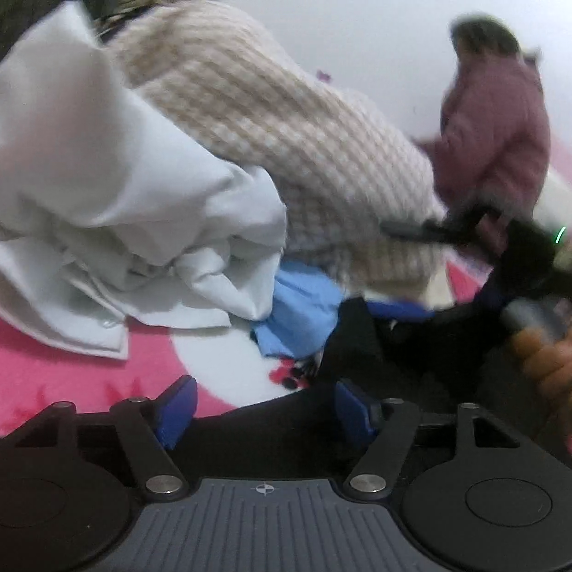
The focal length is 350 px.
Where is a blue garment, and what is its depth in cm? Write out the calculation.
Pixel: (302, 314)
Endpoints: (272, 303), (332, 331)
Span in the image = √((332 - 272)² + (331 - 303)²) = 66 px
True span ≈ 4.2 cm
Depth = focal length × true span / span in the image = 350 × 4.2 / 66 = 22.3 cm
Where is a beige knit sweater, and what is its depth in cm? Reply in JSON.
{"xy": [288, 138], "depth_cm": 19.5}
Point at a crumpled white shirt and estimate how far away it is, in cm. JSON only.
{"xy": [95, 208], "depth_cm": 13.4}
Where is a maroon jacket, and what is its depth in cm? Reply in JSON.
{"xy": [496, 134], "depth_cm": 55.2}
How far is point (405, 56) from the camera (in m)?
1.272
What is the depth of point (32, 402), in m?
0.125
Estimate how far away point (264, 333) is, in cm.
21.7
